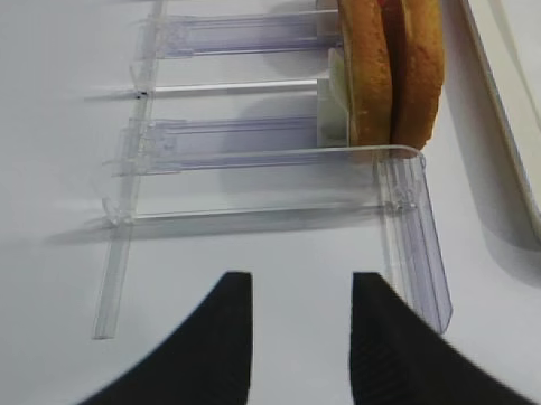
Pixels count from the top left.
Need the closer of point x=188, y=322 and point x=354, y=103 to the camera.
point x=188, y=322
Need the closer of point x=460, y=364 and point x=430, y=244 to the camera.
point x=460, y=364
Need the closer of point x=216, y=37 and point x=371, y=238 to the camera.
point x=371, y=238
